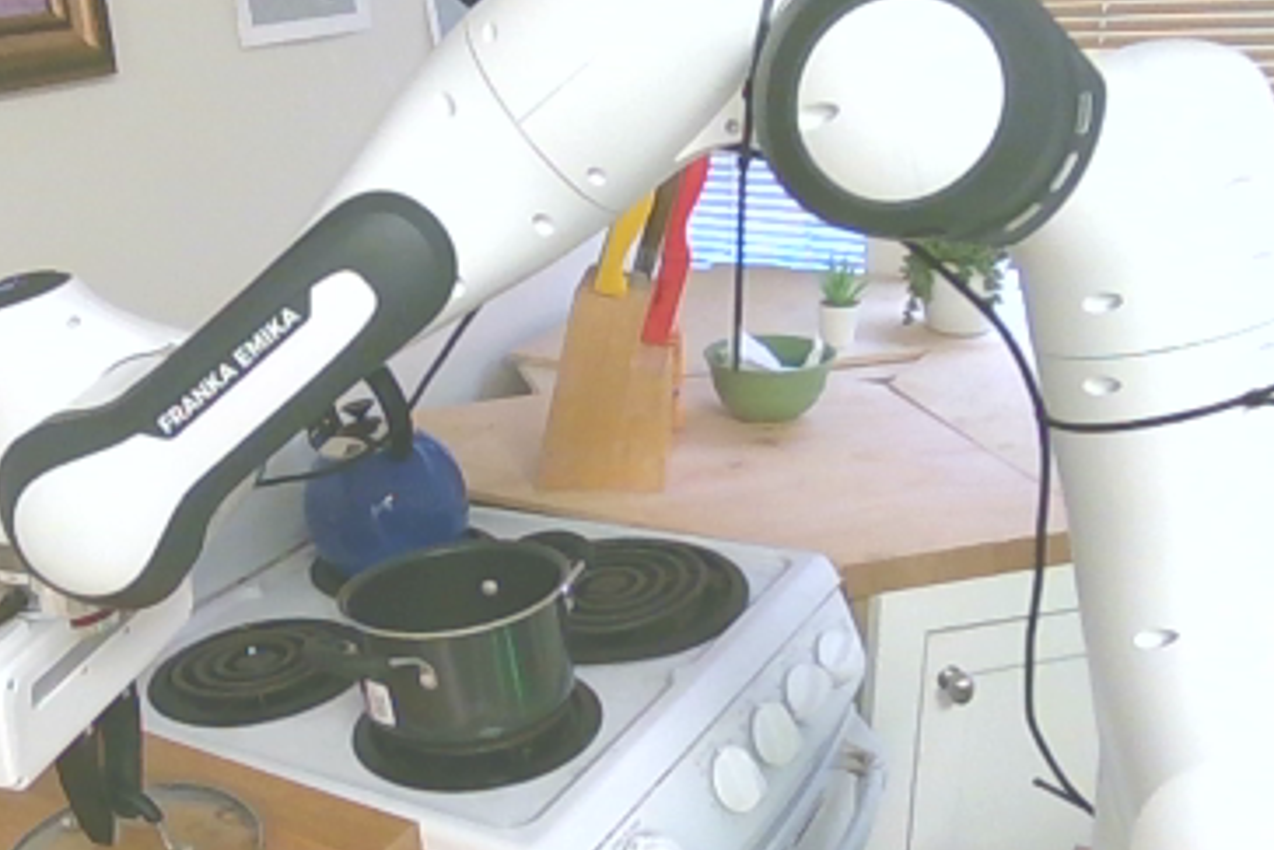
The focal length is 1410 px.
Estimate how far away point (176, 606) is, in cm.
89.8
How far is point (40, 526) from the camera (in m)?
0.641
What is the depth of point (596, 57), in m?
0.565
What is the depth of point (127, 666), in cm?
85.1
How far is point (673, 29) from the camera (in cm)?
55.7
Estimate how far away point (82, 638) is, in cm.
80.8
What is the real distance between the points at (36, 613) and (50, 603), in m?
0.011
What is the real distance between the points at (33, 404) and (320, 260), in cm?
21.2
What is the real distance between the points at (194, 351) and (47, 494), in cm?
9.7
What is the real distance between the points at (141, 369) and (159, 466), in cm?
9.8
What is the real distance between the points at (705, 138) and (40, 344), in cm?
34.4
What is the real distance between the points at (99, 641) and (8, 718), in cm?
9.0
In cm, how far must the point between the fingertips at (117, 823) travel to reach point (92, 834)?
2.0
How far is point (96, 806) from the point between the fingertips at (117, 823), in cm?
4.1
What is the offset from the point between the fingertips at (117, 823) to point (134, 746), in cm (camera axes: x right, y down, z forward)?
1.4, -5.0, -1.1
